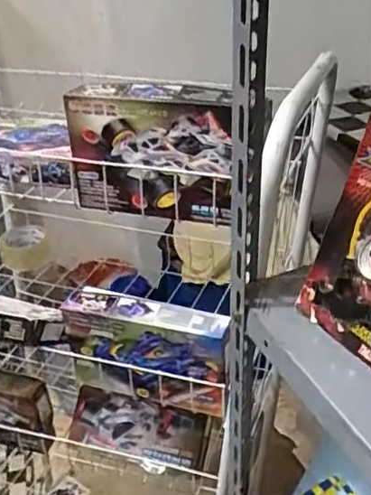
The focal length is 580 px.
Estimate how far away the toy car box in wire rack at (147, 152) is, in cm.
68.2
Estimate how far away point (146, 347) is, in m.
0.780
